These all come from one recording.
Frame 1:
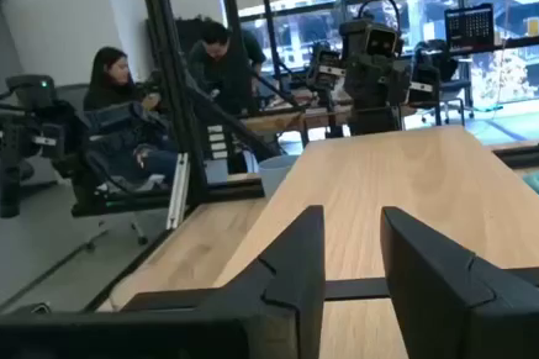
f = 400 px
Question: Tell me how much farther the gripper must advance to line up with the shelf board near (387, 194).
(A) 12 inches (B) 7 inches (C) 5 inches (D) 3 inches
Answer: (B) 7 inches

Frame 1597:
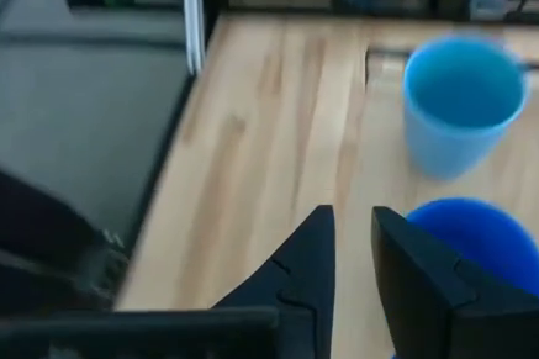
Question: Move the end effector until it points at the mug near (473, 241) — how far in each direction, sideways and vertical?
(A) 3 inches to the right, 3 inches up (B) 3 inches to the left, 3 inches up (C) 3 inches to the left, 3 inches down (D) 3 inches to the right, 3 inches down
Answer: (D) 3 inches to the right, 3 inches down

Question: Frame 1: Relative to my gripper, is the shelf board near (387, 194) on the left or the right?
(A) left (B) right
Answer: (B) right

